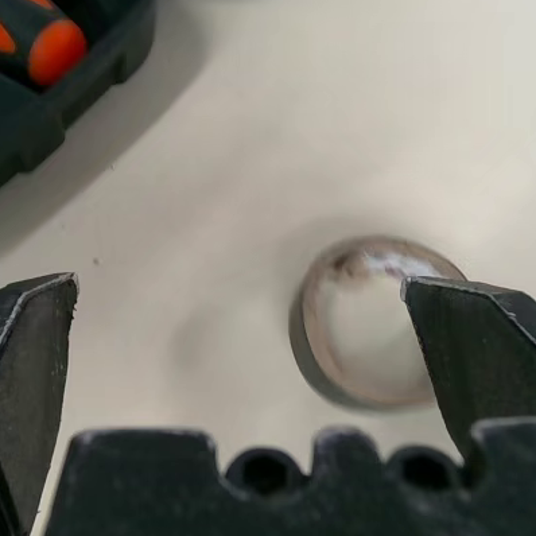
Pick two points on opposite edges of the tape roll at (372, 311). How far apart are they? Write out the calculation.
True size ~ 5.3 cm
Edge pixels: (349, 405), (391, 237)
Size in pixels = sqrt((391 - 349)**2 + (405 - 237)**2) = 173 px
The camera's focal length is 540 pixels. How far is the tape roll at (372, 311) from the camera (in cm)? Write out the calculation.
Distance from the camera = focal length * true size / size in pixels = 540 * 5.3 / 173 = 16.5 cm
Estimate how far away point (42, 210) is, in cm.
16.7
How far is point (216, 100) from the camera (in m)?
0.18
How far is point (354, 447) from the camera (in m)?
0.06
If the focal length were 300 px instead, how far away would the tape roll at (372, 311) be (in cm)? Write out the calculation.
Distance from the camera = focal length * true size / size in pixels = 300 * 5.3 / 173 = 9.2 cm
